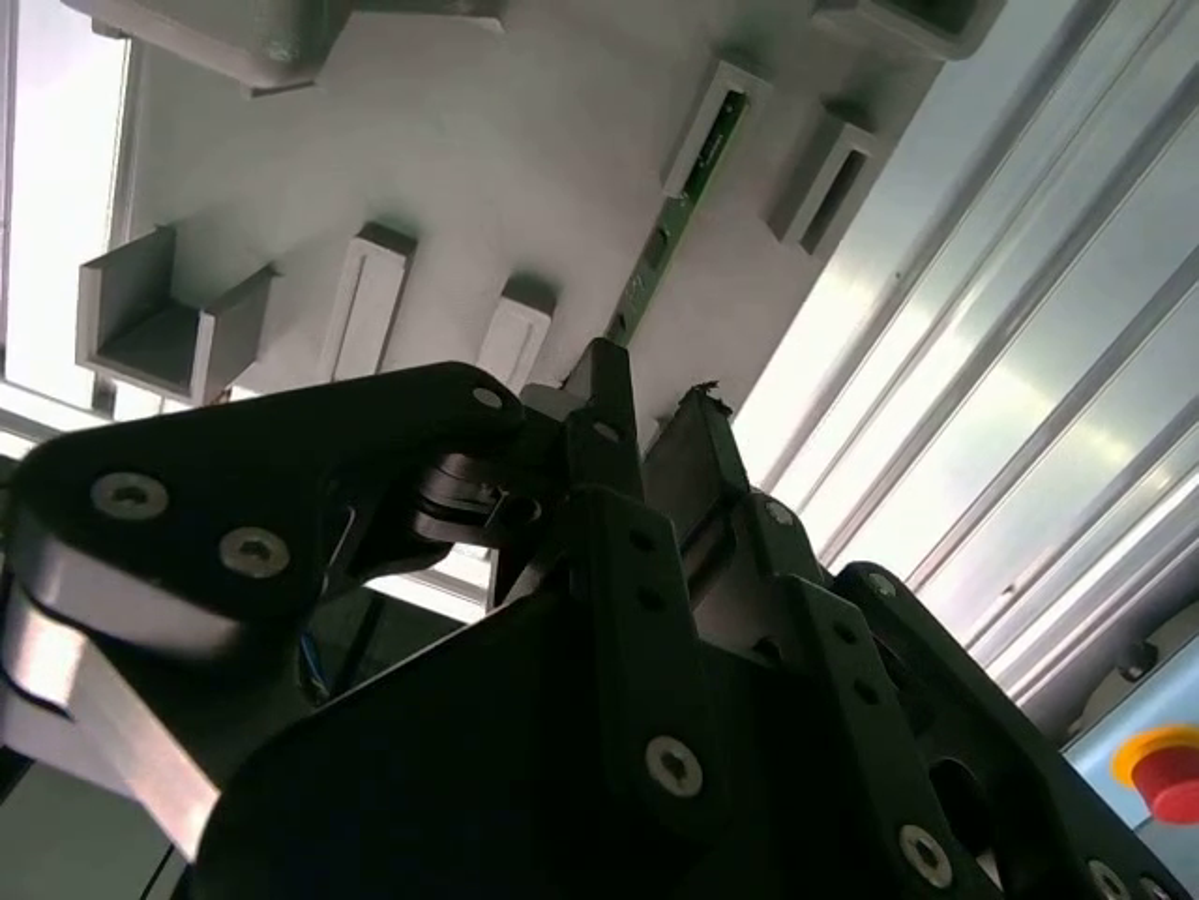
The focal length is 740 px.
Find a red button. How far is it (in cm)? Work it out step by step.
Position in the image: (1168, 773)
Opposite edges: (1165, 749), (1165, 822)
Size in pixels = 822 - 749 = 73 px
True size ~ 2.6 cm
Distance from the camera = focal length * true size / size in pixels = 740 * 2.6 / 73 = 26.4 cm
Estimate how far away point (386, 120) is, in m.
0.21
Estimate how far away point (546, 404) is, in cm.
12.7
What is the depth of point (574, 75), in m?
0.20
